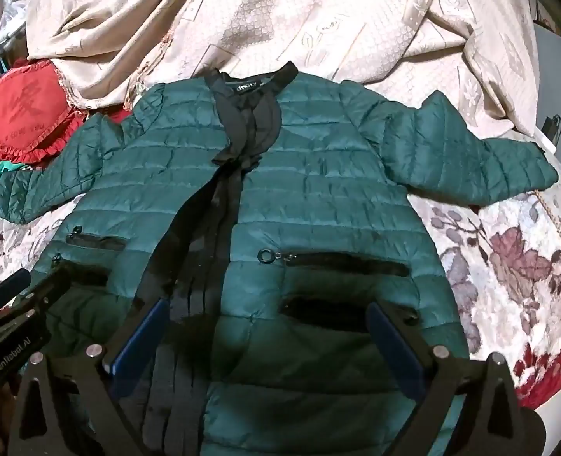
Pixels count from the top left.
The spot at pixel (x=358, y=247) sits 20 centimeters from the camera.
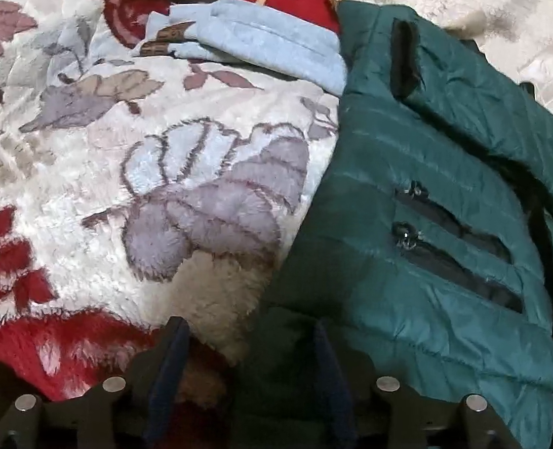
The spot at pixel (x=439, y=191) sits 20 centimeters from the camera.
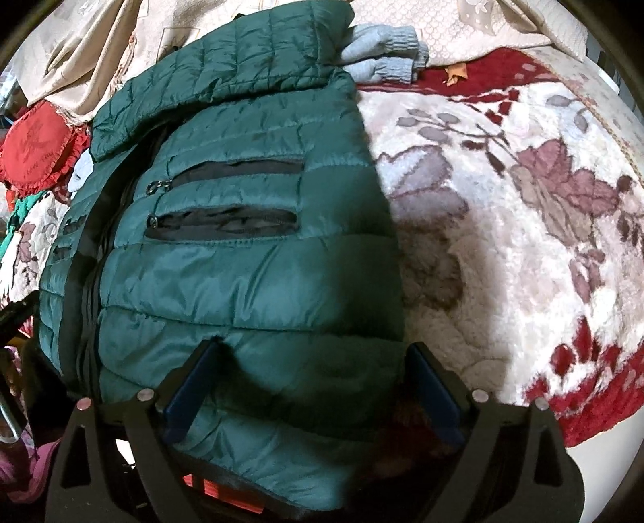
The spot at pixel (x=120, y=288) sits 13 centimeters from the camera.
